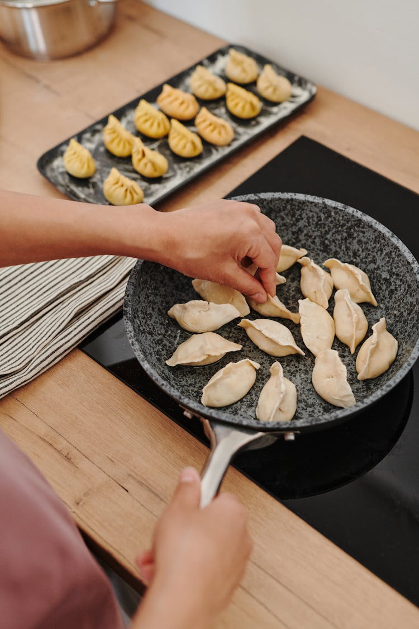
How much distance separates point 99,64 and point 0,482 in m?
1.01

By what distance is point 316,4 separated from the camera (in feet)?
3.47

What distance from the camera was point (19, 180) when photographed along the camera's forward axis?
101cm

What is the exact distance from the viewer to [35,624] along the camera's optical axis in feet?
1.77

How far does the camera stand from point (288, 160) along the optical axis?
1017 millimetres

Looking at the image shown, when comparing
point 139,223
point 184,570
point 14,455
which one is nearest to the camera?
point 184,570

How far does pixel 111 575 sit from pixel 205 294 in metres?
0.53

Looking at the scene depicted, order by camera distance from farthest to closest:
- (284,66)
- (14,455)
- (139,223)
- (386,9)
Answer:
(284,66), (386,9), (139,223), (14,455)

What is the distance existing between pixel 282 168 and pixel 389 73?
11.3 inches

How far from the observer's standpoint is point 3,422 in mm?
699

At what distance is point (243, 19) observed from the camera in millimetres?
1205

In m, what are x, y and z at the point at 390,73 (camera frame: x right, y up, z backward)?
(0.34, 0.46, -1.04)

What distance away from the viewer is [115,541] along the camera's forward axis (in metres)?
0.60

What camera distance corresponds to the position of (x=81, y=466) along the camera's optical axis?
65 centimetres

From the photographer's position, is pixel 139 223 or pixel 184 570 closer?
pixel 184 570

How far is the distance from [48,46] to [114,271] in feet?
2.16

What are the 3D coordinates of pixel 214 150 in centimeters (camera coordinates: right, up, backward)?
(1, 31, -104)

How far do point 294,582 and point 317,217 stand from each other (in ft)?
1.62

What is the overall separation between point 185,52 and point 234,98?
27 centimetres

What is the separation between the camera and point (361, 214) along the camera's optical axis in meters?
0.78

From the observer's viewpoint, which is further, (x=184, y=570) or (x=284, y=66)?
(x=284, y=66)

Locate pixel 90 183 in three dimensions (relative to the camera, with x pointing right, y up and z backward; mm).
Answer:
(-215, 237, -990)

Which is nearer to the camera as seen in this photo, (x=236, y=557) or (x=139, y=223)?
(x=236, y=557)
